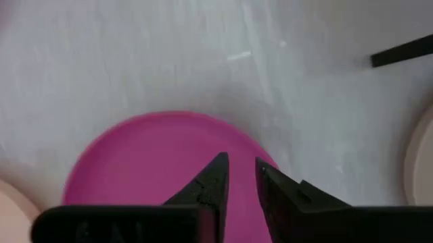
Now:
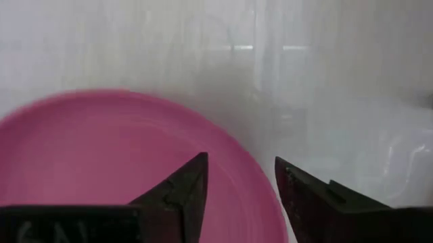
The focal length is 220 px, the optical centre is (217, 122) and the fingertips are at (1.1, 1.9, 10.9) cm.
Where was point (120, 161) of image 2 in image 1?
[164, 165]
